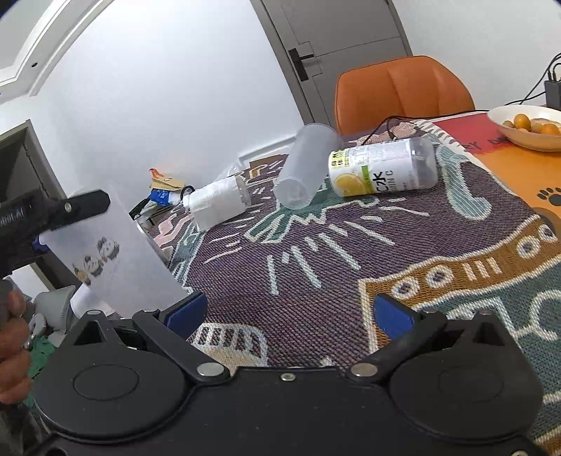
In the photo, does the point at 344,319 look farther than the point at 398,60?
No

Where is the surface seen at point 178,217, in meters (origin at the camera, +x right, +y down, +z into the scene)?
(-0.252, -0.032, 0.566)

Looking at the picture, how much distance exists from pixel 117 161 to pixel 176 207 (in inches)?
71.99

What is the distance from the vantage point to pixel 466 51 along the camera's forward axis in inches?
28.88

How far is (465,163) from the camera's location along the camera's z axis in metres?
0.255

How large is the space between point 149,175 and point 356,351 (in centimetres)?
225.2

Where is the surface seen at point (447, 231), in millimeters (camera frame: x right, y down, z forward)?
(149, 0, 214)

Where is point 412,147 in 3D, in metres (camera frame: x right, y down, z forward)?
(0.137, -0.093, 0.257)

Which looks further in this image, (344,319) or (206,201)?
(206,201)

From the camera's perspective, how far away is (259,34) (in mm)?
1345

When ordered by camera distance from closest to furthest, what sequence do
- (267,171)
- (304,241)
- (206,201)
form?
(304,241) < (206,201) < (267,171)

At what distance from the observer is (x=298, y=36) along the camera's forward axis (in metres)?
1.333

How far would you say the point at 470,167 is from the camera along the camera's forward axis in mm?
246

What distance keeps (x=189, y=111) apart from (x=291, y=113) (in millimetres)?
750

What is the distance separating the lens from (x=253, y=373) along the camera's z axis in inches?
2.21

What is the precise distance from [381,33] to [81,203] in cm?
183.5

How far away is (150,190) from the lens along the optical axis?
204.6cm

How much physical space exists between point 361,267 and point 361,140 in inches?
14.47

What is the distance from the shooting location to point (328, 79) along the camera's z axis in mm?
1480

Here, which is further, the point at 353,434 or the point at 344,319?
the point at 344,319

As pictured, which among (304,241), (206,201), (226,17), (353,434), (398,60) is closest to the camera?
(353,434)

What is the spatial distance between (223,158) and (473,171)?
182.4 cm

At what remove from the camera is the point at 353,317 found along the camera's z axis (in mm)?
185
